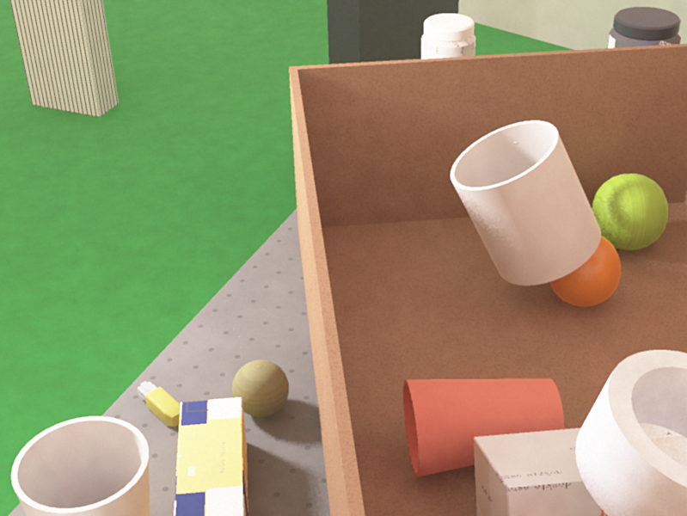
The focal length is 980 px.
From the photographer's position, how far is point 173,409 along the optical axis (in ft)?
2.42

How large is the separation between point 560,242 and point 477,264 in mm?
142

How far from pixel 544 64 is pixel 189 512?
52.6cm

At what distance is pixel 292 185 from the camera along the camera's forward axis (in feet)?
9.16

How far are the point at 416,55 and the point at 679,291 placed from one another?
1.64 metres

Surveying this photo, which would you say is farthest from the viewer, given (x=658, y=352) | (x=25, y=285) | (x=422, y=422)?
(x=25, y=285)

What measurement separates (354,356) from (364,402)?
0.06m

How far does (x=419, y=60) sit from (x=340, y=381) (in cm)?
45.3

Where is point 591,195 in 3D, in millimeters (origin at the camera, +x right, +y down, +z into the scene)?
(248, -62, 985)

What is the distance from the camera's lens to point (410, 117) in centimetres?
92.0

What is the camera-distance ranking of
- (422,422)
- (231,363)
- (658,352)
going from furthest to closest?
(231,363)
(422,422)
(658,352)

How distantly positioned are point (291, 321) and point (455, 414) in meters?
0.23

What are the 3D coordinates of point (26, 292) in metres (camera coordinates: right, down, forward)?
(-0.763, 0.084, 2.369)

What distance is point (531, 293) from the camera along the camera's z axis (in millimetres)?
871

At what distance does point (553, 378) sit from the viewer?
773mm

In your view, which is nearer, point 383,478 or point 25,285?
point 383,478

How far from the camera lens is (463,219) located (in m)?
0.98

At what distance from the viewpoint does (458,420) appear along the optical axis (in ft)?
2.14

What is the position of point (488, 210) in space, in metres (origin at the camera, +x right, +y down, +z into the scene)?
(0.114, -0.037, 0.772)

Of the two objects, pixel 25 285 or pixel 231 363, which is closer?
pixel 231 363

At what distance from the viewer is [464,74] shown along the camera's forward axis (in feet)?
2.96

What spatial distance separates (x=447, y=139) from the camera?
936 mm
